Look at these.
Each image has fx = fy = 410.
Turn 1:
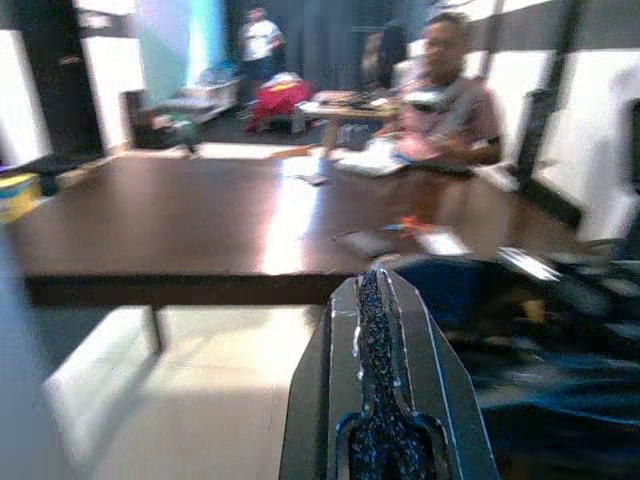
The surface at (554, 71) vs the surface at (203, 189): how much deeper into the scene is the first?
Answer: approx. 34.5 cm
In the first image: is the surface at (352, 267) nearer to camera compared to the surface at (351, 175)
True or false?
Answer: true
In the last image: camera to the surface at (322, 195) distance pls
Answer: approx. 85.8 cm
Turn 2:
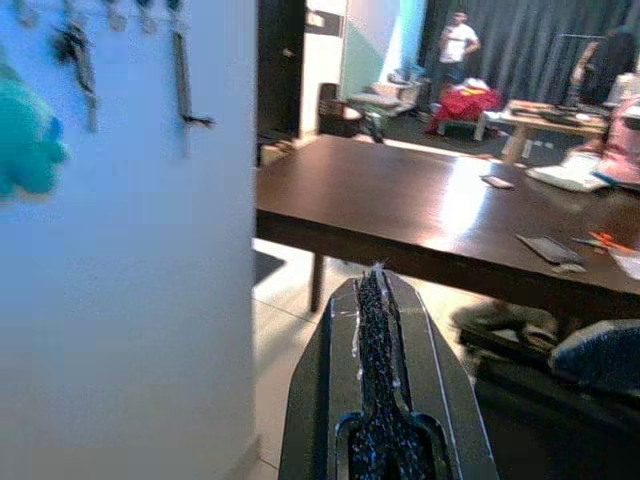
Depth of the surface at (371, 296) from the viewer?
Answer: approx. 9.4 cm
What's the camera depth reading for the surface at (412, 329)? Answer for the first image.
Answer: approx. 8.1 cm
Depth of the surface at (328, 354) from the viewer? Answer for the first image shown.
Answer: approx. 7.8 cm
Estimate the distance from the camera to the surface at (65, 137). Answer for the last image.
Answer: approx. 35.6 cm
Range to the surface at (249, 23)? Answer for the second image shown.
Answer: approx. 52.8 cm
